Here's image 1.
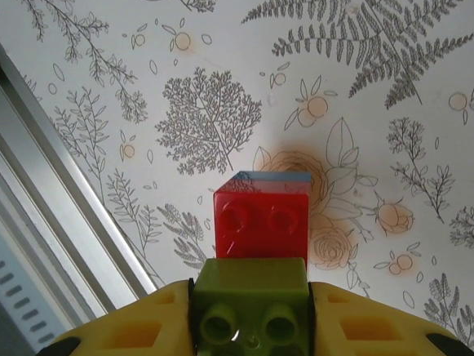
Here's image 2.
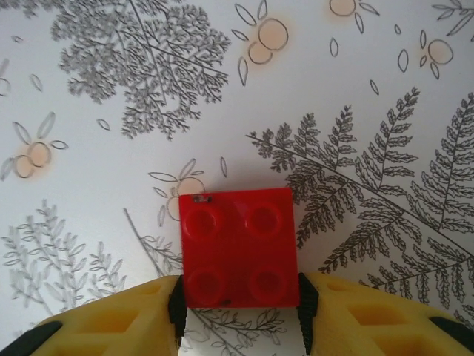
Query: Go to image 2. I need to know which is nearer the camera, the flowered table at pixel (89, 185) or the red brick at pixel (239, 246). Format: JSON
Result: {"value": "red brick"}
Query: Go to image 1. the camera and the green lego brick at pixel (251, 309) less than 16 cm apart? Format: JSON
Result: {"value": true}
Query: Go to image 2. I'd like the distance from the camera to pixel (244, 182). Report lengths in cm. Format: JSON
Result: {"value_cm": 9.7}
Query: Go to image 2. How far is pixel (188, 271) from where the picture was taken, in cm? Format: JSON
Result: {"value_cm": 8.1}
